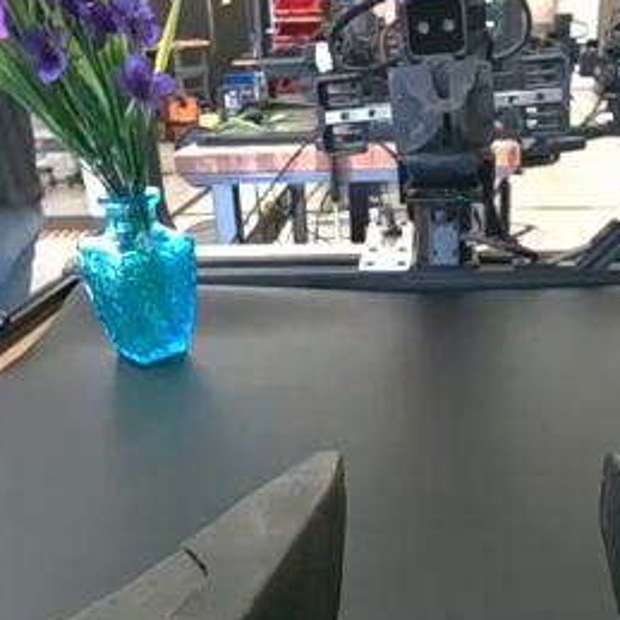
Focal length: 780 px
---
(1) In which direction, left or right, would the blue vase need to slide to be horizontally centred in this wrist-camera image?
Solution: right
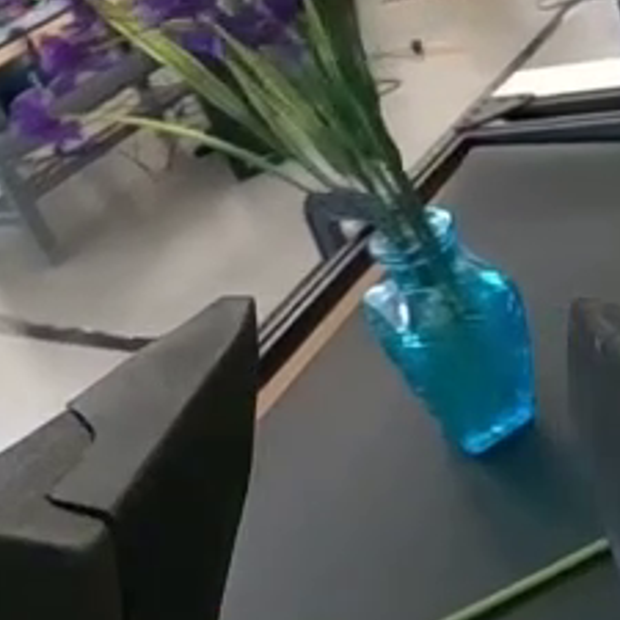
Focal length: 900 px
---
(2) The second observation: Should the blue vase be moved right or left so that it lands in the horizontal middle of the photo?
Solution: left
